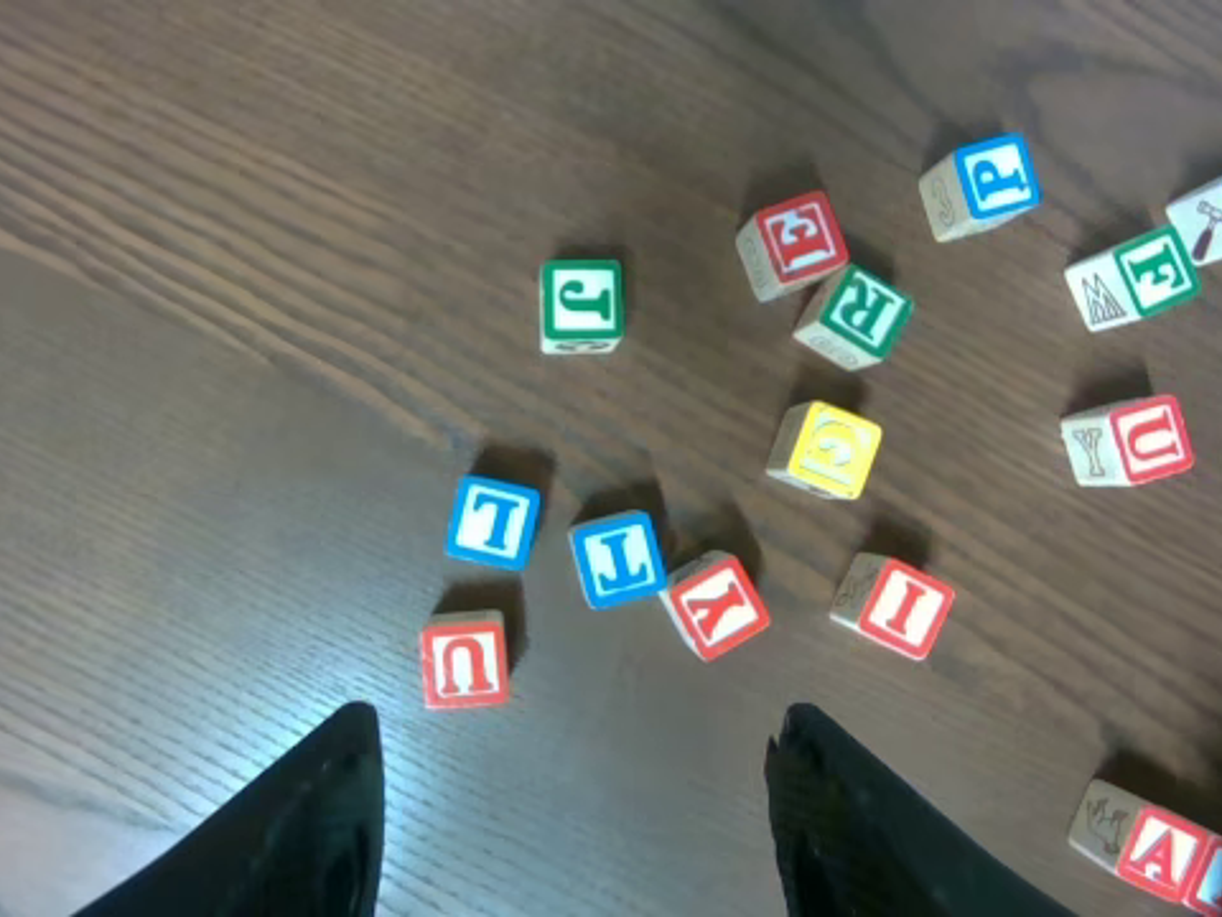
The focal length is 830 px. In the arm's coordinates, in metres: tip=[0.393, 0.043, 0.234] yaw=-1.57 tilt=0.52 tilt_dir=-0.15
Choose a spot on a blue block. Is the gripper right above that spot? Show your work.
Blue block: at (500, 508)
Spot straight below the gripper: (515, 576)
Gap right in the picture: about -0.007 m
Gap up in the picture: about 0.028 m
Picture right, in the arm's axes = (cos(yaw), sin(yaw)) = (cos(-1.57), sin(-1.57)) = (0.001, -1.000)
Picture up, in the arm's axes = (-sin(yaw), cos(yaw)) = (1.000, 0.001)
Move = gap right * picture right + gap up * picture up = -0.007 * (0.001, -1.000) + 0.028 * (1.000, 0.001) = (0.028, 0.007) m
Goal = tip + move = (0.393, 0.043) + (0.028, 0.007) = (0.421, 0.050) m
Distance to move = sqrt(0.028^2 + 0.007^2) = 0.029 m
Lined up (within 0.02 m)? 0.029 >= 0.02, so no
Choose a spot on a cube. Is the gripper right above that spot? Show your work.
Cube: at (851, 327)
Spot straight below the gripper: (515, 576)
Gap right in the picture: about 0.126 m
Gap up in the picture: about 0.099 m
Picture right, in the arm's axes = (cos(yaw), sin(yaw)) = (cos(-1.57), sin(-1.57)) = (0.001, -1.000)
Picture up, in the arm's axes = (-sin(yaw), cos(yaw)) = (1.000, 0.001)
Move = gap right * picture right + gap up * picture up = 0.126 * (0.001, -1.000) + 0.099 * (1.000, 0.001) = (0.099, -0.126) m
Goal = tip + move = (0.393, 0.043) + (0.099, -0.126) = (0.492, -0.083) m
Distance to move = sqrt(0.099^2 + (-0.126)^2) = 0.160 m
Lined up (within 0.02 m)? 0.160 >= 0.02, so no
